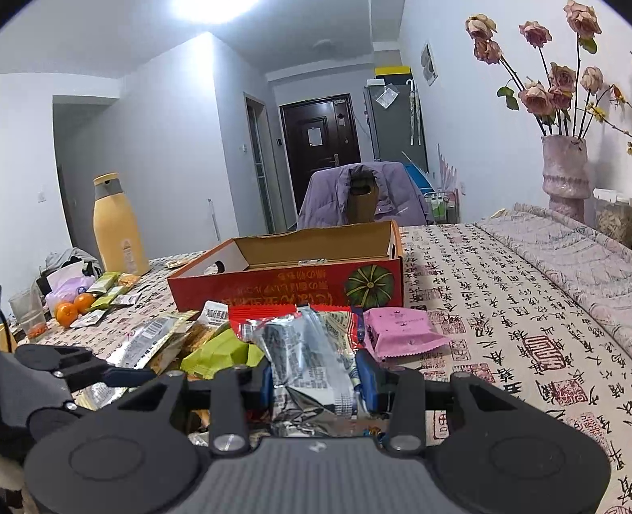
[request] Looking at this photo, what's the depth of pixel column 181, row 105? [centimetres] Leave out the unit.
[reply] 264.8
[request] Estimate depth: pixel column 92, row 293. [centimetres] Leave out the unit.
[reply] 53.5
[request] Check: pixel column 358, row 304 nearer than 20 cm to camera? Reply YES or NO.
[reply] NO
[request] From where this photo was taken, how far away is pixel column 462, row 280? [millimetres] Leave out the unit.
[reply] 402
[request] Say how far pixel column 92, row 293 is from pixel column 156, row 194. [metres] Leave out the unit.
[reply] 2.868
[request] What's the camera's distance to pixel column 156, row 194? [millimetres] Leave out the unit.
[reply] 2975
